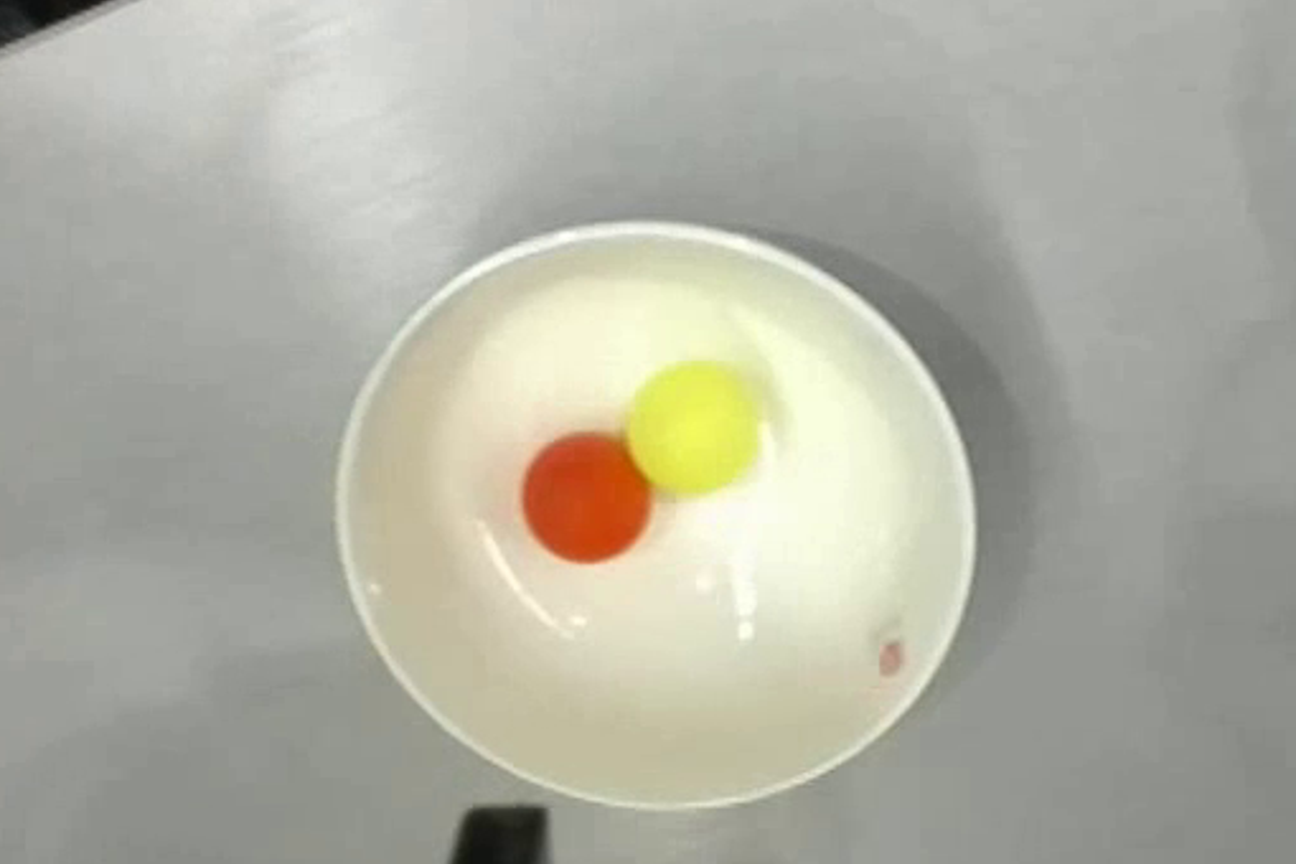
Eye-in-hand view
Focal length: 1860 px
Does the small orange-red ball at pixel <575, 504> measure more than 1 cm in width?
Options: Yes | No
Yes

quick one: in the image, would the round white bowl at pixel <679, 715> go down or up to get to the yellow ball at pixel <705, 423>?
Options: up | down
up

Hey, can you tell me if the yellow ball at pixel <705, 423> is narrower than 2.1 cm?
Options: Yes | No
No

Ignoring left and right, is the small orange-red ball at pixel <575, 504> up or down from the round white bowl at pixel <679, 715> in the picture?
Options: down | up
up

